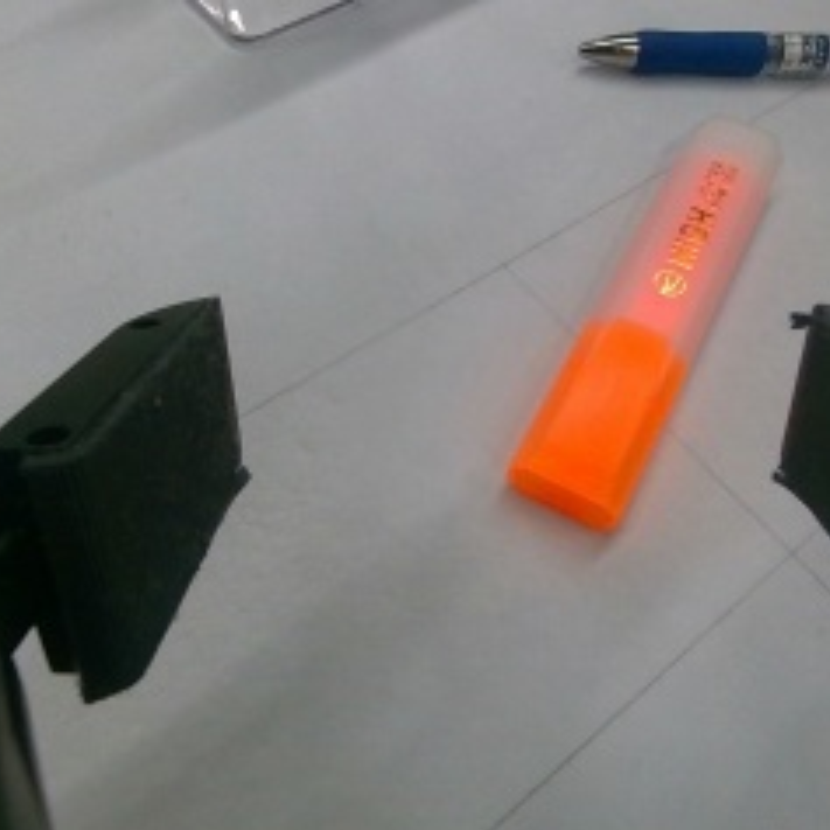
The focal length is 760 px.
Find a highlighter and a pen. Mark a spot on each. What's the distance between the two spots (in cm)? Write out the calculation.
Highlighter: pixel (649, 316), depth: about 16.4 cm
Pen: pixel (824, 57), depth: about 22.4 cm
Offset across the image: about 10.8 cm
Depth offset = 22.4 - 16.4 = 6.0 cm
Straight-line distance = sqrt(offset across the image^2 + depth offset^2) = sqrt(10.8^2 + 6.0^2) = 12.4 cm
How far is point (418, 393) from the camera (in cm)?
16.8
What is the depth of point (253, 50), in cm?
22.2
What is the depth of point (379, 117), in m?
0.21
